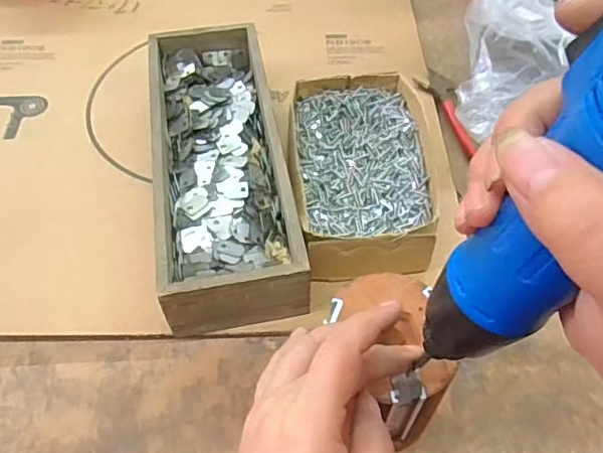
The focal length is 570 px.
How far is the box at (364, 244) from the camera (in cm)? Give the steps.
Edge pixels: (362, 75), (362, 275)
Real size ≈ 16.5 cm
Apparent size = 275 - 75 = 200 px
Depth = focal length × real size / apparent size = 570 × 16.5 / 200 = 47.0 cm
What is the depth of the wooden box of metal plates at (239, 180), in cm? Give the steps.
Edge pixels: (202, 29), (235, 328)
Real size ≈ 24.9 cm
Apparent size = √((235 - 202)² + (328 - 29)²) = 301 px
Depth = focal length × real size / apparent size = 570 × 24.9 / 301 = 47.2 cm
